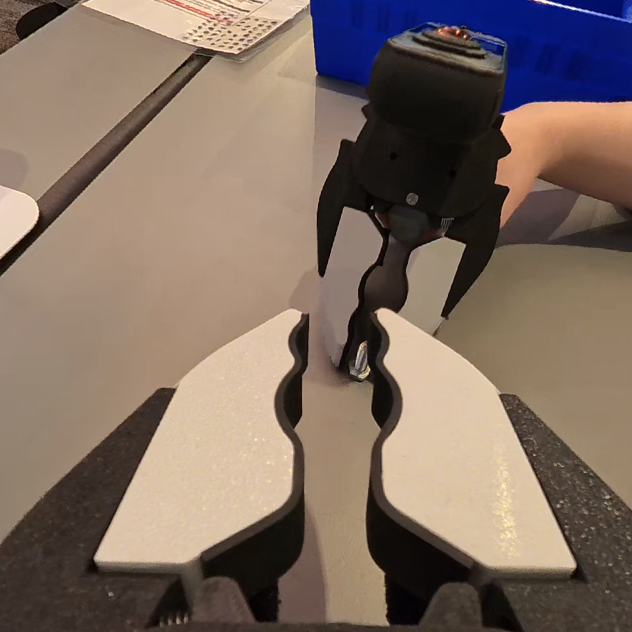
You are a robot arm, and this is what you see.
### In this photo, does pixel (386, 362) lie less than 5 cm from the point the shot was taken from?
Options: Yes | No
No

### Tell me which of pixel (91, 357) and pixel (627, 539) sits nearer to the lens.
Options: pixel (91, 357) | pixel (627, 539)
pixel (627, 539)

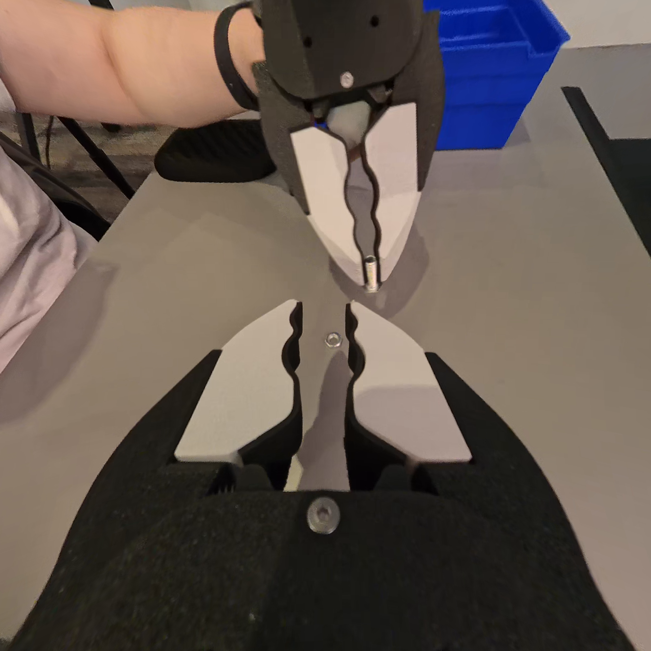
### In this photo, does the silver hex nut at (334, 340) lie less than 54 cm from the point the shot was taken from?
Options: No | Yes
Yes

### Tell me which of the blue plastic bin at (493, 70) and the black chair seat at (211, 158) sits nearer to the lens.
Options: the black chair seat | the blue plastic bin
the blue plastic bin

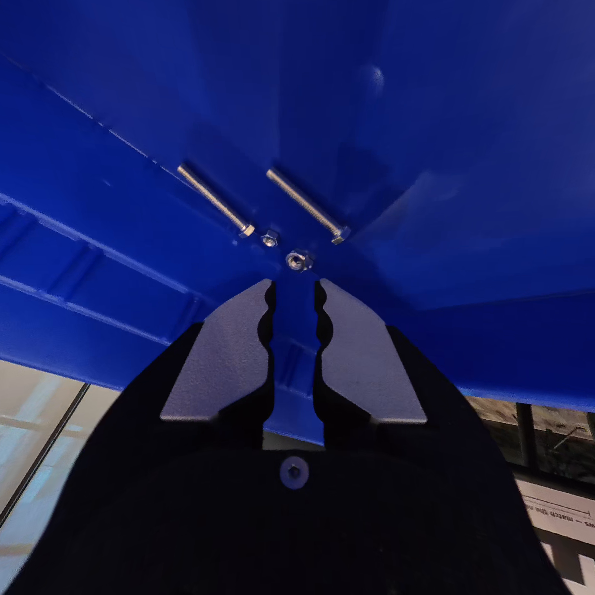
### In this photo, does the blue bin at (451, 161) lie less than 14 cm from the point the shot was taken from?
Options: Yes | No
Yes

### Tell me which of pixel (180, 294) and the larger nut at (298, 260) sits nearer to the lens.
Options: pixel (180, 294) | the larger nut at (298, 260)
pixel (180, 294)

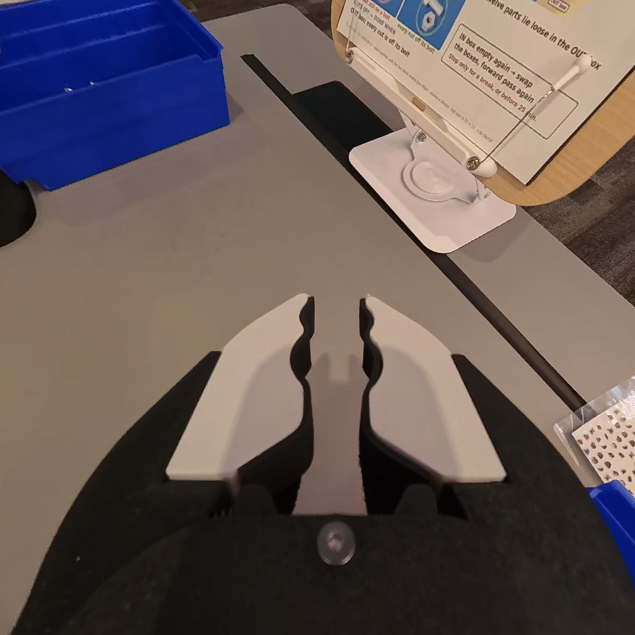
### In this photo, does pixel (613, 231) lie less than 300 cm from the point the shot was taken from?
Options: Yes | No
Yes

### Tell me which of the stand at (492, 29) and pixel (260, 510) sits nearer to the lens.
Options: the stand at (492, 29) | pixel (260, 510)
pixel (260, 510)

